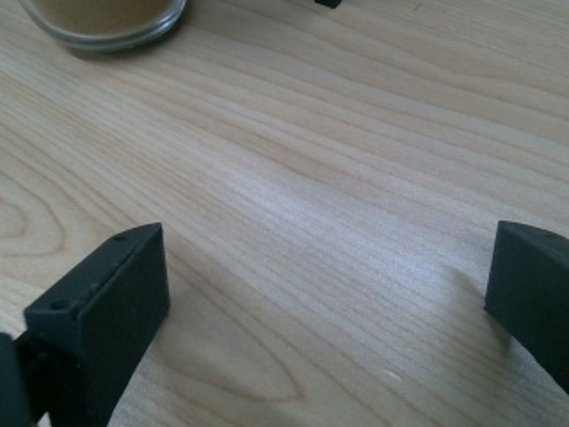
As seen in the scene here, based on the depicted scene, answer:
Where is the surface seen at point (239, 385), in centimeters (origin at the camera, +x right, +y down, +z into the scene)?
(-1.1, 4.0, 9.1)

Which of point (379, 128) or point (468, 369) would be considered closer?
point (468, 369)

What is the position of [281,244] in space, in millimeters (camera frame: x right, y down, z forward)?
(-1, 9, 108)

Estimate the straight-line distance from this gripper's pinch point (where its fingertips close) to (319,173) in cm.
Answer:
2.0

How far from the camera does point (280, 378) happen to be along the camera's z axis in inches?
3.60

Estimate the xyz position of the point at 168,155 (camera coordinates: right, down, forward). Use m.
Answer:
(-0.037, -0.018, 0.123)

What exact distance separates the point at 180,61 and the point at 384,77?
76 millimetres

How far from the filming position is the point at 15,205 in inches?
4.56

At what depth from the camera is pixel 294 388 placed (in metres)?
0.090

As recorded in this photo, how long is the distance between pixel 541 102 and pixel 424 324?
0.302ft

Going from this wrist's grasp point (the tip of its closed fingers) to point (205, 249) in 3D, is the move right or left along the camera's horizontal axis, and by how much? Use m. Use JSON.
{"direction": "left", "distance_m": 0.032}

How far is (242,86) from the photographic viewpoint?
0.137m

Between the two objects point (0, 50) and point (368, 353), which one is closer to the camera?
point (368, 353)

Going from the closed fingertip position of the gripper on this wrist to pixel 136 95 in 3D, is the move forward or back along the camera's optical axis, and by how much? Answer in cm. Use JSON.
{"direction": "forward", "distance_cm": 2.4}

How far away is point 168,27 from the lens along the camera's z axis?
14.3cm

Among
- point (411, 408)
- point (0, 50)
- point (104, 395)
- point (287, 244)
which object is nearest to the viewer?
point (104, 395)

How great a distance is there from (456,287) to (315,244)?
3.9 cm

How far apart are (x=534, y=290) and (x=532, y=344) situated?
1.0 centimetres

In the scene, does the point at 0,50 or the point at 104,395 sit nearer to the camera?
the point at 104,395

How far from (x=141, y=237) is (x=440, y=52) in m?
0.127

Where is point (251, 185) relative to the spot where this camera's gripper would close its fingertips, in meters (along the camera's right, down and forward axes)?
(-0.020, -0.015, 0.005)

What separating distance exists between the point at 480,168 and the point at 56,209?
130 millimetres

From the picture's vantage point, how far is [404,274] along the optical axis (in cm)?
10.3

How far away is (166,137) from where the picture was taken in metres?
0.127

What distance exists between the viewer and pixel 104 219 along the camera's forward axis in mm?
113

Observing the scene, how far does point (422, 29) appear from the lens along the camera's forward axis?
0.150 metres

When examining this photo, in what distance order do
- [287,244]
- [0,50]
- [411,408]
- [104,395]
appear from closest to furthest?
[104,395], [411,408], [287,244], [0,50]
